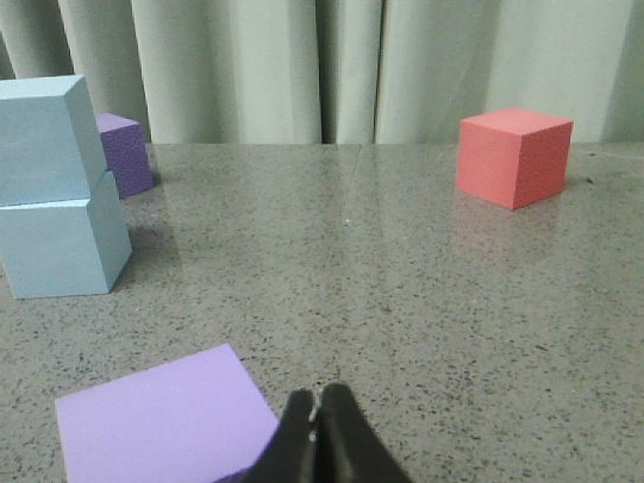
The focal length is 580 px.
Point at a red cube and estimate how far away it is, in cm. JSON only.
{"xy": [514, 156], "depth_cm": 44.3}
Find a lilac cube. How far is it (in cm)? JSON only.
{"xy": [168, 446], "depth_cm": 17.5}
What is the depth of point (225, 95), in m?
0.663
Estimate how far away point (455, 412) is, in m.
0.265
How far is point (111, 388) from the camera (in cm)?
20.0
